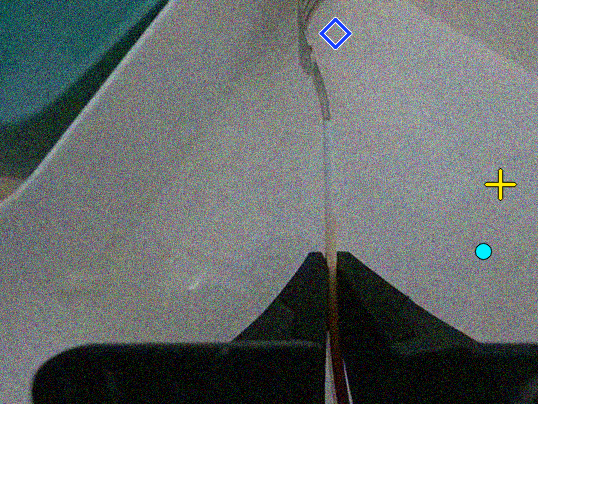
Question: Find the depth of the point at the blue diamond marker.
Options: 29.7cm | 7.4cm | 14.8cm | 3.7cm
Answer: 14.8cm

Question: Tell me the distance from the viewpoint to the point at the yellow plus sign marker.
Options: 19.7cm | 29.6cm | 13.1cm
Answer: 13.1cm

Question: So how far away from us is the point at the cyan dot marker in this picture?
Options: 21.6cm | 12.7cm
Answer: 12.7cm

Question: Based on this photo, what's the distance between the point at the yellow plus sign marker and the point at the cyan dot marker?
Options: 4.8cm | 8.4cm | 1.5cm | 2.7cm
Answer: 2.7cm

